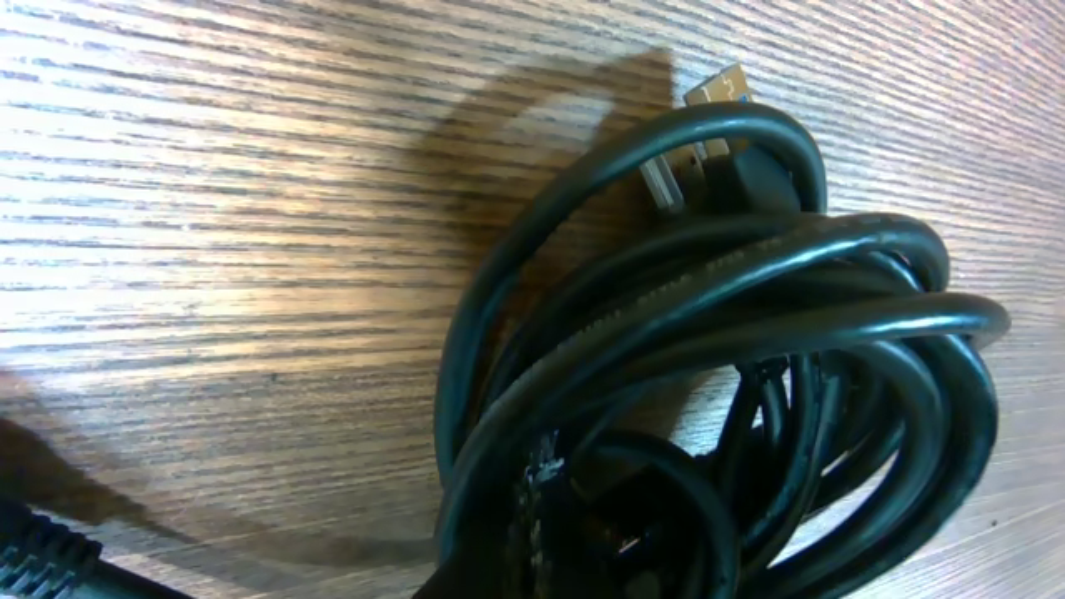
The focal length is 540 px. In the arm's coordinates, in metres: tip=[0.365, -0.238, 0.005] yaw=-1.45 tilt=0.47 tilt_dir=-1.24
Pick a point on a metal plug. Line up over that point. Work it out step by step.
Metal plug: at (719, 87)
Spot straight below the gripper: (488, 436)
Offset right in the picture ~ 0.047 m
Offset up in the picture ~ 0.068 m
Picture right, in the arm's axes = (cos(yaw), sin(yaw)) = (cos(-1.45), sin(-1.45)) = (0.121, -0.993)
Picture up, in the arm's axes = (-sin(yaw), cos(yaw)) = (0.993, 0.121)
Move = offset right * picture right + offset up * picture up = 0.047 * (0.121, -0.993) + 0.068 * (0.993, 0.121) = (0.073, -0.038) m
Target = tip + move = (0.365, -0.238) + (0.073, -0.038) = (0.438, -0.276) m
Length of the move = sqrt(0.073**2 + (-0.038)**2) = 0.082 m
Already lined up (within 0.02 m)? 0.082 >= 0.02, so no
